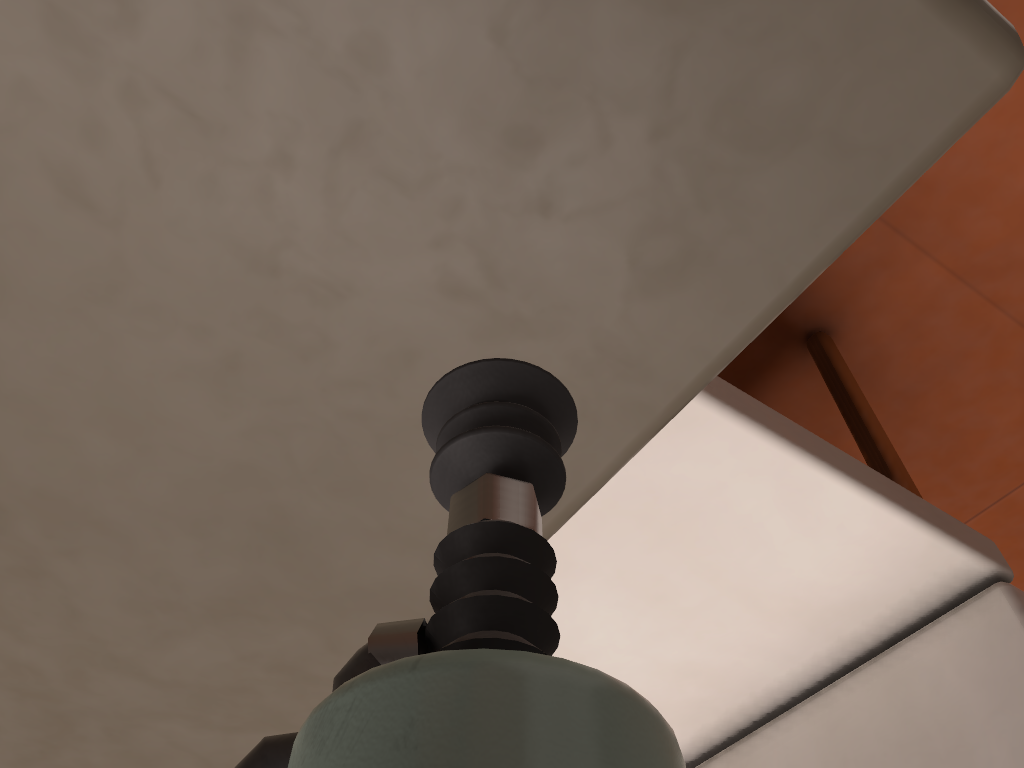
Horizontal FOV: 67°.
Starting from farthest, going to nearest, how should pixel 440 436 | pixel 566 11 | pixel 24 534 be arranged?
pixel 24 534 → pixel 566 11 → pixel 440 436

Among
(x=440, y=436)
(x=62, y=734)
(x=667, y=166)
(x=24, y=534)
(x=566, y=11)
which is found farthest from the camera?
(x=62, y=734)

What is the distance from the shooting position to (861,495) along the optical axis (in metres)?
0.75

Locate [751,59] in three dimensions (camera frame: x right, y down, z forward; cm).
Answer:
(8.1, -10.9, 26.2)

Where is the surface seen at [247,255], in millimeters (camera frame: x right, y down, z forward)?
(-105, -51, 309)

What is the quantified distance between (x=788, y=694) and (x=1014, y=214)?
0.73 meters

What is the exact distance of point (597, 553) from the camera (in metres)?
0.80

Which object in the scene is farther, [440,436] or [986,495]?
[986,495]

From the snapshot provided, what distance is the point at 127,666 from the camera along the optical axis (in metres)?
0.48

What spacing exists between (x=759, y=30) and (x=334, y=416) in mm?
233

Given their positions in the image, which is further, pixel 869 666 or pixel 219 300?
pixel 869 666

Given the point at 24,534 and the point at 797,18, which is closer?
the point at 797,18

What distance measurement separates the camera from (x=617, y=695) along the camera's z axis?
0.07 meters

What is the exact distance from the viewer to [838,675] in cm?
93.1

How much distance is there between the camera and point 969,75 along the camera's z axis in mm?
265

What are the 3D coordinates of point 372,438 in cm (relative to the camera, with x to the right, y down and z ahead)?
(-6.6, 2.6, 36.6)

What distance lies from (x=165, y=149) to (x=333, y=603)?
0.26 m

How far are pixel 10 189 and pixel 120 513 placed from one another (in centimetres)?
17.5

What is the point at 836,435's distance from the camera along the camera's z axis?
1.33 meters

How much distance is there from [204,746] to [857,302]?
1040 mm

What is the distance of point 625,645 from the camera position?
2.951ft

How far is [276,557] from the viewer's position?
0.42 metres

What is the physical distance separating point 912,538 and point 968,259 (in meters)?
0.55
